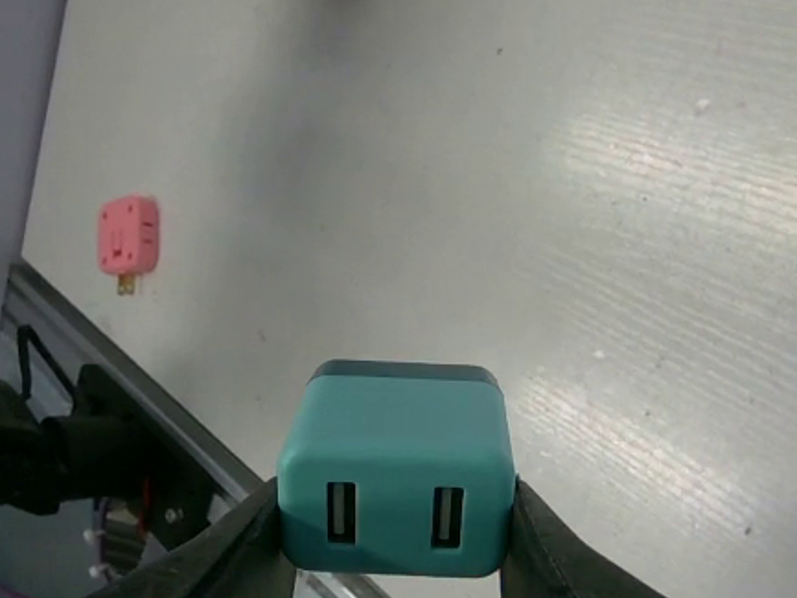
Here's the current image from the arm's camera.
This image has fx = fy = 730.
1. From this photo, how wide is the teal USB charger plug in centimetres? Round it.
4
2. Let me know the depth of the teal USB charger plug. In centimetres, please. Round it.
12
